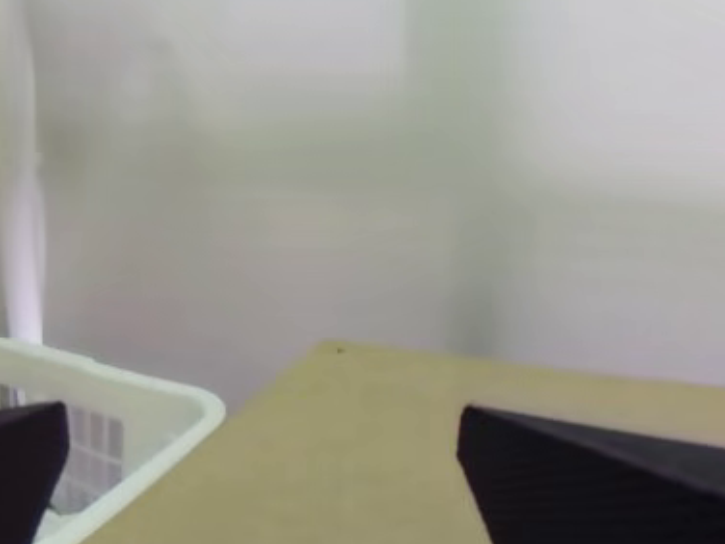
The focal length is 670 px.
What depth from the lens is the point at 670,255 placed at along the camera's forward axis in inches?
23.38

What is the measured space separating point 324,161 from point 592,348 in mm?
324

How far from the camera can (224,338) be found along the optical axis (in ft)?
2.358

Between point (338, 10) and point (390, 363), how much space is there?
336 mm

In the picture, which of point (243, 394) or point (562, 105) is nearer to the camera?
point (562, 105)

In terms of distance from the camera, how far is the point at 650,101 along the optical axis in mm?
570

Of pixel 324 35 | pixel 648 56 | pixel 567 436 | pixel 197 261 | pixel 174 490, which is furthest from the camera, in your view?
pixel 197 261

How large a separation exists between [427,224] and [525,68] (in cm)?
17.8

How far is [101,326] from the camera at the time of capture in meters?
0.754

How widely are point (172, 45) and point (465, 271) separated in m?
0.381

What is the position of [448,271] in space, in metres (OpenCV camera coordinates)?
(0.085, -0.001, 0.652)

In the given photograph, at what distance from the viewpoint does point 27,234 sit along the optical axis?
749 millimetres

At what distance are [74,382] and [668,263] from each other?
55.8 centimetres

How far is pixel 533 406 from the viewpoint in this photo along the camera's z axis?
1.579 ft

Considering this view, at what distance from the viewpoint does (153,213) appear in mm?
702

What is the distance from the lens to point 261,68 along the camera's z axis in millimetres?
638

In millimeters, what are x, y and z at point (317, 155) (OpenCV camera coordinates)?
(-44, -115, 649)

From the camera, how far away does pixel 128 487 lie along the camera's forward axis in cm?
35.3

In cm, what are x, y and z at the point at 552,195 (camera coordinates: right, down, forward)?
(18.2, -7.1, 61.4)

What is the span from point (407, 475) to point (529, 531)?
31.0 cm

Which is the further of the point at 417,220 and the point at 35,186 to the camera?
the point at 35,186

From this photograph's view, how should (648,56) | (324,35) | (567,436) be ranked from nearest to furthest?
(567,436)
(648,56)
(324,35)

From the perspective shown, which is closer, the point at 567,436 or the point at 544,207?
the point at 567,436
